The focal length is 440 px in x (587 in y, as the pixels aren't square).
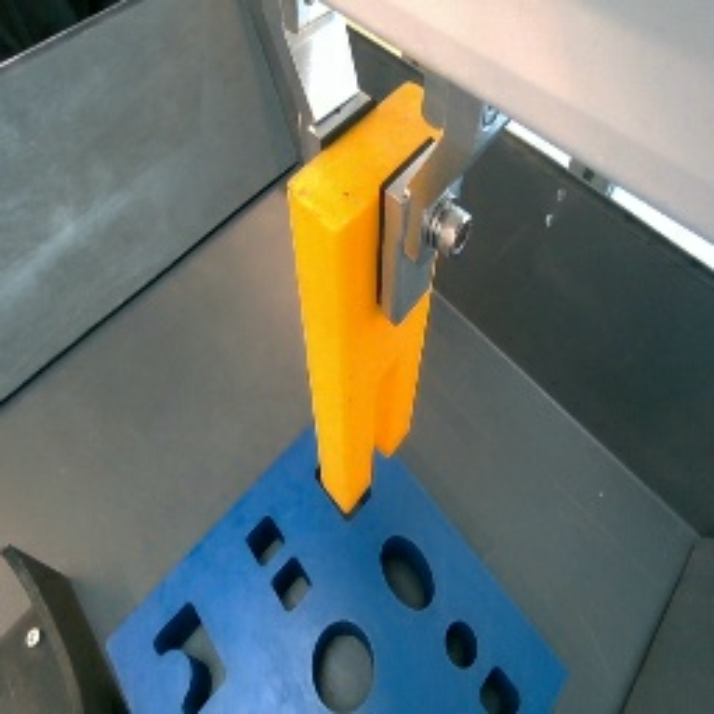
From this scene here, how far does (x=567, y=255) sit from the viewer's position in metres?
0.373

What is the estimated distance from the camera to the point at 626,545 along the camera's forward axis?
0.374m

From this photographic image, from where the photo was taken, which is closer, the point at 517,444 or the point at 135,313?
the point at 517,444

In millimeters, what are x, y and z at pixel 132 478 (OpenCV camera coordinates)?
(-205, 86, 409)

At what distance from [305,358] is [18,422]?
29.3cm

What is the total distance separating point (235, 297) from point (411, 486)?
267mm

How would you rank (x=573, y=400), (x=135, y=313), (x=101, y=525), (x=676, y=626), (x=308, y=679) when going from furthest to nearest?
1. (x=135, y=313)
2. (x=573, y=400)
3. (x=101, y=525)
4. (x=676, y=626)
5. (x=308, y=679)

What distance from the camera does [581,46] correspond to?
0.061 metres

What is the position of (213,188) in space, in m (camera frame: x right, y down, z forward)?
(-0.167, -0.156, 0.535)

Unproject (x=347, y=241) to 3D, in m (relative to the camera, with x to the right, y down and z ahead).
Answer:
(0.000, -0.023, 0.115)

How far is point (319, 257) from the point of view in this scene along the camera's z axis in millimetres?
122

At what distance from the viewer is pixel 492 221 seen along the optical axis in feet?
1.358

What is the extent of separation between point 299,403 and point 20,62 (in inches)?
15.00

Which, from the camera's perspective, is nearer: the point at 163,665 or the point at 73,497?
the point at 163,665

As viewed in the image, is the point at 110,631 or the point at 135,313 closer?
the point at 110,631

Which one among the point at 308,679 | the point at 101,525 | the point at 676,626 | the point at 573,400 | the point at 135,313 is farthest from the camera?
the point at 135,313

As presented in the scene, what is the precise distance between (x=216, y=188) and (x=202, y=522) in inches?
12.13

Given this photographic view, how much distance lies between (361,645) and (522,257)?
0.958 feet

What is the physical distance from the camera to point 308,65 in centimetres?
11.6

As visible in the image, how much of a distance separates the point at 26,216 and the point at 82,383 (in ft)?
0.456

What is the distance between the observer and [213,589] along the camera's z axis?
319mm

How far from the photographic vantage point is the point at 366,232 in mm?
120

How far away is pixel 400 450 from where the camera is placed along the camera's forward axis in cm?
41.5
